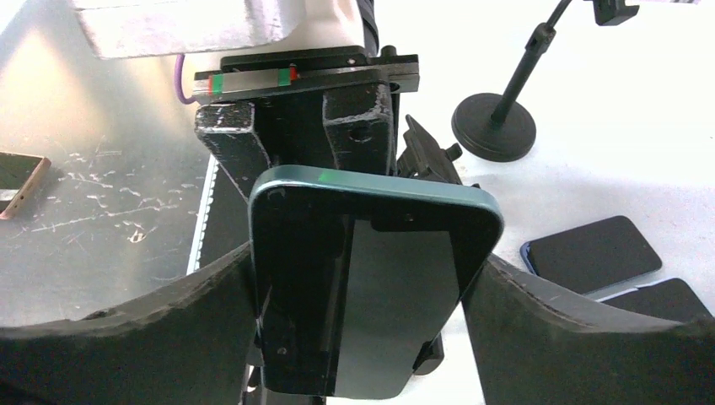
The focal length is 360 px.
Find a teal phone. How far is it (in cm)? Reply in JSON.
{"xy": [373, 244], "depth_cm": 10.4}
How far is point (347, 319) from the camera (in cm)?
13.1
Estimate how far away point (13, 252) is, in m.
0.364
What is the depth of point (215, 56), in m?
0.123
